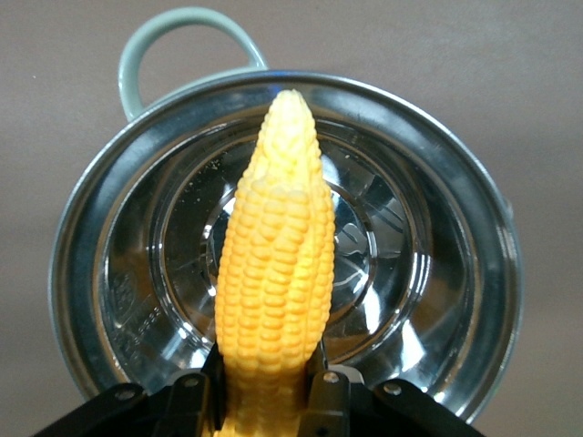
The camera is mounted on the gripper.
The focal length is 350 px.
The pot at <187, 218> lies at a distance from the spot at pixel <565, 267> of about 32 cm.
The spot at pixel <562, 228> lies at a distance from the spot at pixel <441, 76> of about 17 cm.
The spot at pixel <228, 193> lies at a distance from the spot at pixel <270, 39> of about 13 cm.
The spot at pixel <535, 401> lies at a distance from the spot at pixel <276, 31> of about 41 cm.
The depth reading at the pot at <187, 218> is 24 cm.
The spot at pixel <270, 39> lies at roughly 27 cm from the camera.
